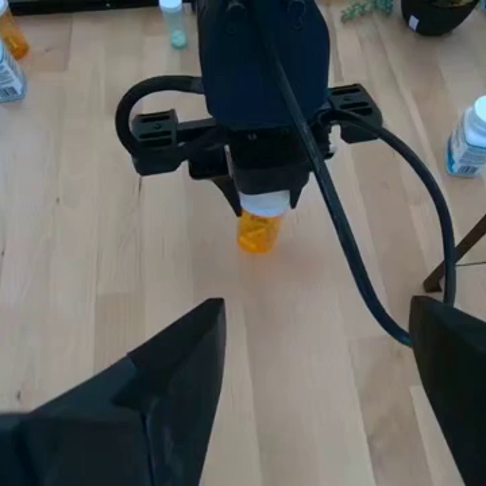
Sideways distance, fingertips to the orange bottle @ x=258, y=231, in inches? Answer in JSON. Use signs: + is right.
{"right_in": -1}
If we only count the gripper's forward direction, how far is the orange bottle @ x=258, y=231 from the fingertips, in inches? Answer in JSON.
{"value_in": 11}
